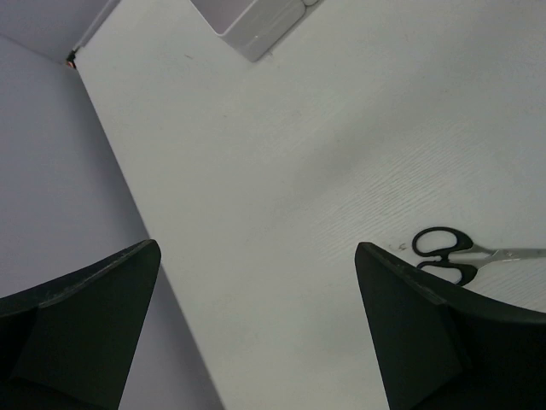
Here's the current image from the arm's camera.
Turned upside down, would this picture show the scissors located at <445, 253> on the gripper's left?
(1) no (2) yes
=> (2)
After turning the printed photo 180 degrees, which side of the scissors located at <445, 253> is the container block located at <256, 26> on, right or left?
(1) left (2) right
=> (2)
